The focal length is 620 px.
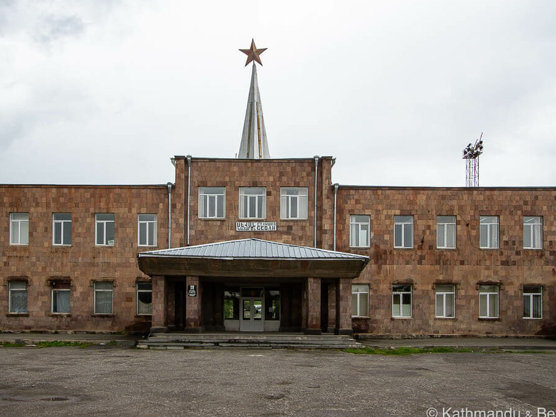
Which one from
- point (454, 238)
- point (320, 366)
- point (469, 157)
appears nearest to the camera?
point (320, 366)

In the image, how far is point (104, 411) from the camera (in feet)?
36.2

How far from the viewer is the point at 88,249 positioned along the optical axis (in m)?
29.2

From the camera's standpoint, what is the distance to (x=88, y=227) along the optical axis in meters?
29.2

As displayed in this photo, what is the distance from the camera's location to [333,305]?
88.8 feet

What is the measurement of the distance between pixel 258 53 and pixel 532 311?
20.4 meters

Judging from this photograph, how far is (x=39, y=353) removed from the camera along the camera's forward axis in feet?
70.7

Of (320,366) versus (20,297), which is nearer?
(320,366)

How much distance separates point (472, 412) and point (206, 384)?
5.84 metres

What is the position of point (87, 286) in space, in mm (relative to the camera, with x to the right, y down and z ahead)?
(-9013, 3682, 29038)

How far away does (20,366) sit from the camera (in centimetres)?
1740

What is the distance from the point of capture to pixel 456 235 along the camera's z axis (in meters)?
29.8

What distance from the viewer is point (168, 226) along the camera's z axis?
95.6ft

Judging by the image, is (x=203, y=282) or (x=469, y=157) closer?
(x=203, y=282)

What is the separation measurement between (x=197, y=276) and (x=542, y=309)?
53.6ft

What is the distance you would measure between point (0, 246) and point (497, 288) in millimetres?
23695

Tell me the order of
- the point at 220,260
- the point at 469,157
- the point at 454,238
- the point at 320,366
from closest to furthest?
the point at 320,366
the point at 220,260
the point at 454,238
the point at 469,157

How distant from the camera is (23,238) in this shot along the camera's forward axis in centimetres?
2930

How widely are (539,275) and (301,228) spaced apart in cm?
1150

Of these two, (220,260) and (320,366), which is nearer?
(320,366)

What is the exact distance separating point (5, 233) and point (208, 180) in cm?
1001

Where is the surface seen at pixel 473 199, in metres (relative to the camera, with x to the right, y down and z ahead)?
(9.30, -0.44, 29.88)

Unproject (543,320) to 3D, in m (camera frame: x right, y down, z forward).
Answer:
(12.42, 5.24, 29.53)
